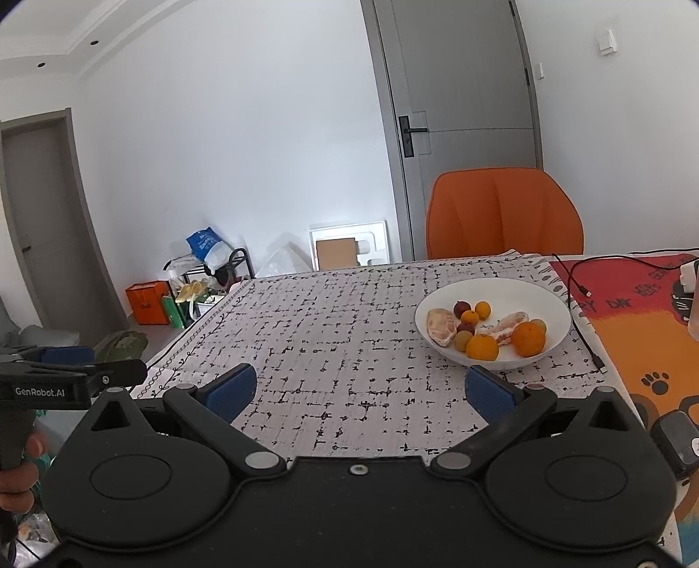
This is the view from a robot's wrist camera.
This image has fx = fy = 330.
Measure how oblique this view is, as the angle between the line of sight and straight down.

67 degrees

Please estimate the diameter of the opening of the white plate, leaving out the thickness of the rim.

0.186 metres

